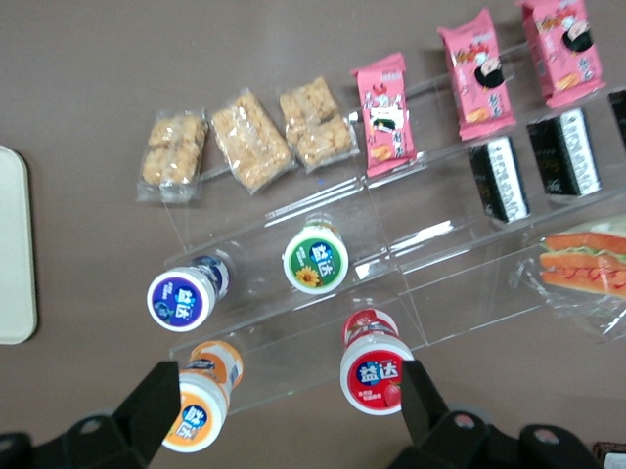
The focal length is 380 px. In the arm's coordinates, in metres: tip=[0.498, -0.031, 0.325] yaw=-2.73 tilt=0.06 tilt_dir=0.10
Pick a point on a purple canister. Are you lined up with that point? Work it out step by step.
Purple canister: at (183, 295)
Spot straight below the gripper: (318, 276)
Offset right in the image ≈ -0.117 m
Offset up in the image ≈ -0.015 m
Image right, in the arm's axes = (cos(yaw), sin(yaw)) = (cos(-2.73), sin(-2.73)) = (-0.916, -0.400)
Image up, in the arm's axes = (-sin(yaw), cos(yaw)) = (0.400, -0.916)
Move = offset right × image right + offset up × image up = -0.117 × (-0.916, -0.400) + (-0.015) × (0.400, -0.916) = (0.101, 0.061) m
Target = tip + move = (0.498, -0.031) + (0.101, 0.061) = (0.599, 0.030) m
Distance to move = √(0.101² + 0.061²) = 0.118 m
Lined up (within 0.02 m)? 0.118 ≥ 0.02, so no
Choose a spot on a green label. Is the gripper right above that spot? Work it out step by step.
Green label: at (316, 261)
Spot straight below the gripper: (318, 276)
Offset right in the image ≈ -0.001 m
Offset up in the image ≈ 0.013 m
Image right, in the arm's axes = (cos(yaw), sin(yaw)) = (cos(-2.73), sin(-2.73)) = (-0.916, -0.400)
Image up, in the arm's axes = (-sin(yaw), cos(yaw)) = (0.400, -0.916)
Move = offset right × image right + offset up × image up = -0.001 × (-0.916, -0.400) + 0.013 × (0.400, -0.916) = (0.006, -0.012) m
Target = tip + move = (0.498, -0.031) + (0.006, -0.012) = (0.504, -0.043) m
Distance to move = √(0.006² + (-0.012)²) = 0.013 m
Lined up (within 0.02 m)? 0.013 < 0.02, so yes
